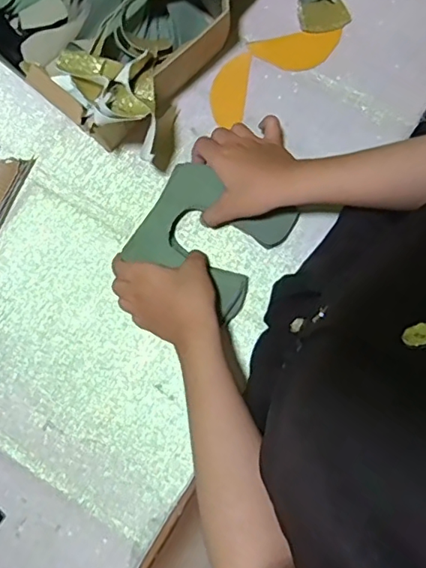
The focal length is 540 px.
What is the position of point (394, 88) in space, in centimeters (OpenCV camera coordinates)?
(20.0, -22.0, 59.4)

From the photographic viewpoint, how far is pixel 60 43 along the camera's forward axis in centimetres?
55.4

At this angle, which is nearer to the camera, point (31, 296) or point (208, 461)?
point (208, 461)

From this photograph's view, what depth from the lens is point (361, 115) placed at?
59.4 centimetres

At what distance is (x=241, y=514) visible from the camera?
1.252 feet

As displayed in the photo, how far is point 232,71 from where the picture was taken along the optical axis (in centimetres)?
59.1

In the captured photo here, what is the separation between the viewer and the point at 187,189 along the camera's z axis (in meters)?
0.559

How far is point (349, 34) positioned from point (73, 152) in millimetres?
340

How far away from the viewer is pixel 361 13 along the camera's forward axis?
0.595 metres

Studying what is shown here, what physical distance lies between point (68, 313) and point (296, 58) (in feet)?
1.248

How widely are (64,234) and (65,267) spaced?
0.122 ft

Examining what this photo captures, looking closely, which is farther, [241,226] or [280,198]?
[241,226]

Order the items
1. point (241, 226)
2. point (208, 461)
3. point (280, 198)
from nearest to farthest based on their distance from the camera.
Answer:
point (208, 461), point (280, 198), point (241, 226)

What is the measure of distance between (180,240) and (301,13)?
0.954 ft

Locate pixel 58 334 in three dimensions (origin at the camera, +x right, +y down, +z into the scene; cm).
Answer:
(-16.7, 5.2, 56.9)

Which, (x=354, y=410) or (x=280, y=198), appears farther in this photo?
(x=280, y=198)

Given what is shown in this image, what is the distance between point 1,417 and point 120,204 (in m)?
0.258

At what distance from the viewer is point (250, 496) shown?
1.256 feet

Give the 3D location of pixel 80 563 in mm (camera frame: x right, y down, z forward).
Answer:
(-132, 271, 552)

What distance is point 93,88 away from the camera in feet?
1.574

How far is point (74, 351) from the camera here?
0.569 metres

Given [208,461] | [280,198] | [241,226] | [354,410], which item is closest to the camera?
[354,410]

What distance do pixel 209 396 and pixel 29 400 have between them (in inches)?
9.20
